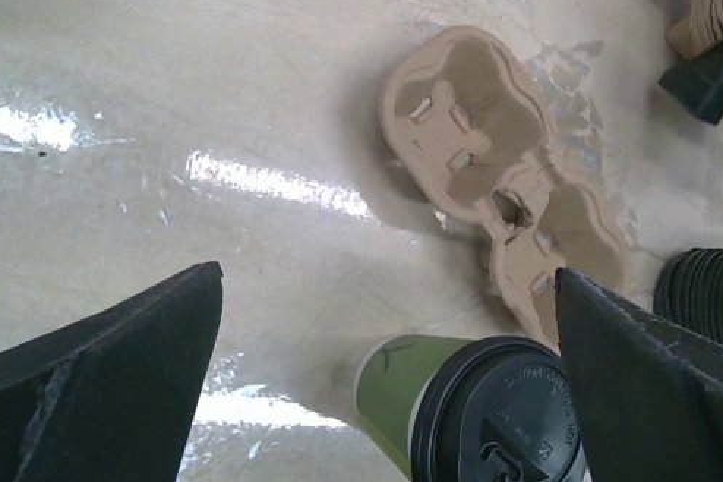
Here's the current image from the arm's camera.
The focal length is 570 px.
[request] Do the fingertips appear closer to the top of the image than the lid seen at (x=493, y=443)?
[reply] Yes.
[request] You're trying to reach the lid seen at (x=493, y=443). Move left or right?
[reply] Right.
